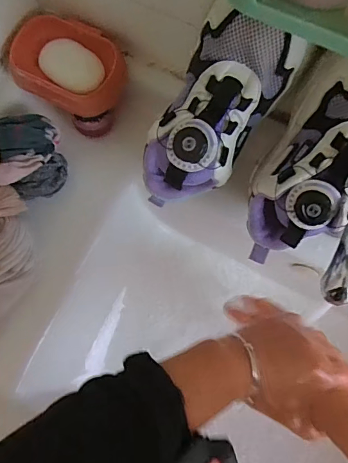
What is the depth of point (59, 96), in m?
0.444
